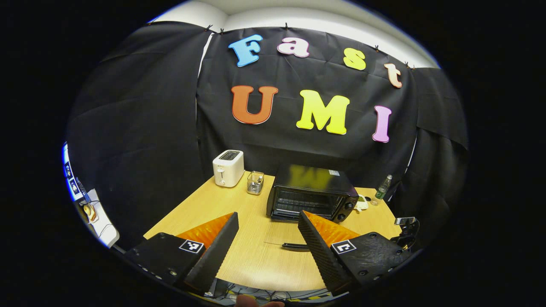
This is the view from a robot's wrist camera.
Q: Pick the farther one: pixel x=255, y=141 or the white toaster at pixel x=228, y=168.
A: pixel x=255, y=141
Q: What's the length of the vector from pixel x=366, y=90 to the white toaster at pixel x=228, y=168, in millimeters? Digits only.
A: 1058
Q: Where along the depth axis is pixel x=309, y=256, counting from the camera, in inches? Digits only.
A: 12.7
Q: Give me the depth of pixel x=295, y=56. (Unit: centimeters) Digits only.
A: 67.9
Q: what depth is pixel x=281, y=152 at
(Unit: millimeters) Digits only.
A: 898
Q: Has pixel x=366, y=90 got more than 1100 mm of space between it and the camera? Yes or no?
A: No
